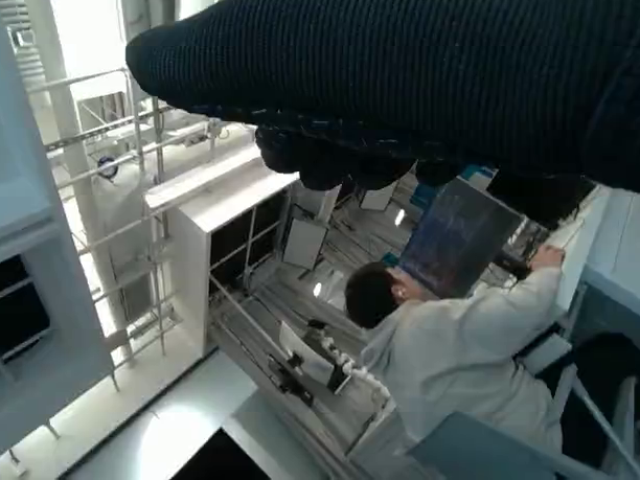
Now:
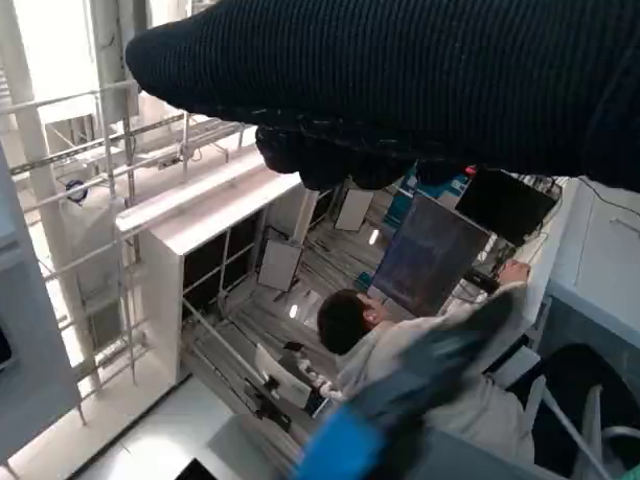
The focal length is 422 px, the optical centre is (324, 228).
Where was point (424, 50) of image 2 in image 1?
on the gripper
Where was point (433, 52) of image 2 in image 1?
on the gripper
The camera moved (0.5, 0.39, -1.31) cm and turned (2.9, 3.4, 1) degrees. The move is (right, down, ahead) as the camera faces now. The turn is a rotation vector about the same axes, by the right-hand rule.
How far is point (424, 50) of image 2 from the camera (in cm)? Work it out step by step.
Same point in image 1: it moves with the camera, so can't triangulate
Depth by eye ≈ 6.1 cm
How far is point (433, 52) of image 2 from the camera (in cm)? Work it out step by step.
Same point in image 1: it moves with the camera, so can't triangulate
Depth by eye ≈ 6.0 cm
